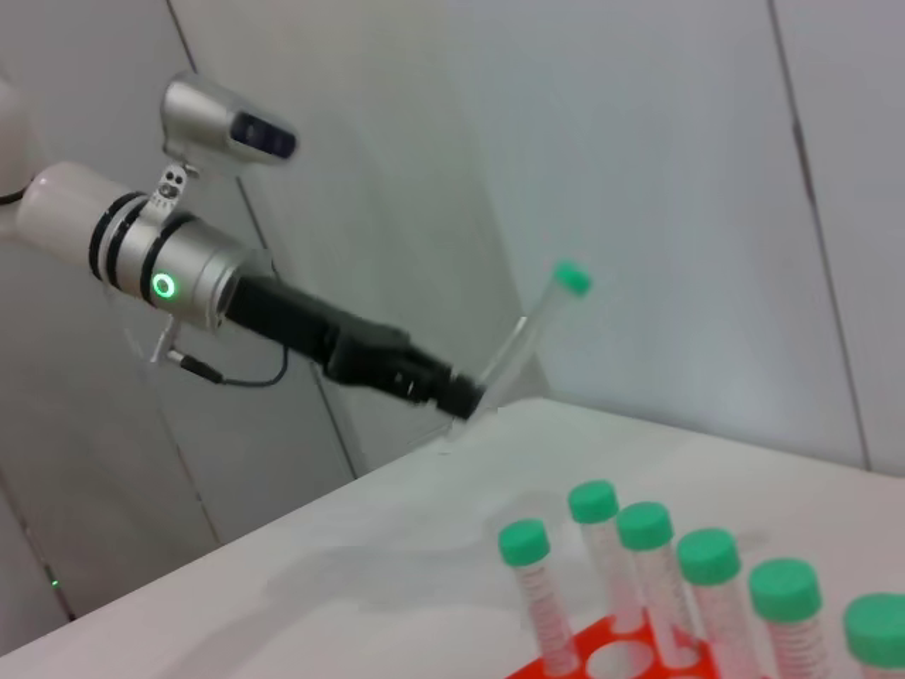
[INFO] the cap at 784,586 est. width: 2.0 cm
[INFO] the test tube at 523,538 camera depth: 33.8 cm
